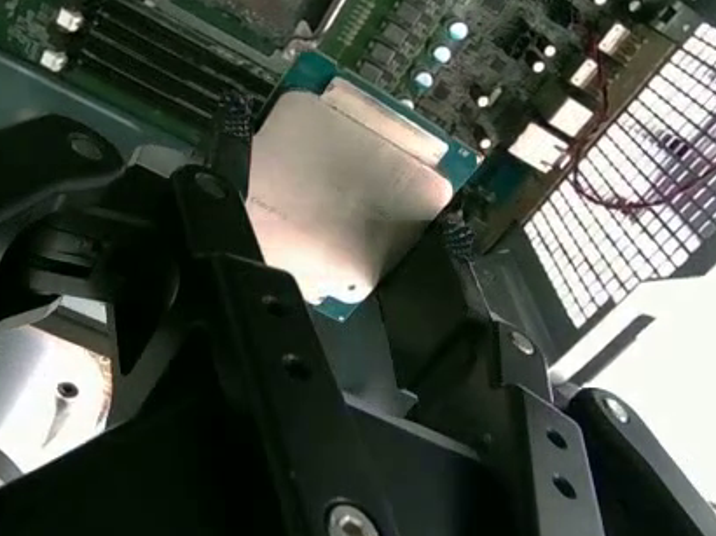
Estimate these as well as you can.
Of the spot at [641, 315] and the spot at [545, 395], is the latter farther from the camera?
No.

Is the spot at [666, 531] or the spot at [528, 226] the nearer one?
The spot at [666, 531].

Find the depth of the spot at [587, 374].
10.1 in.

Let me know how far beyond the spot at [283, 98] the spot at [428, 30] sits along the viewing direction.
7.2 in.

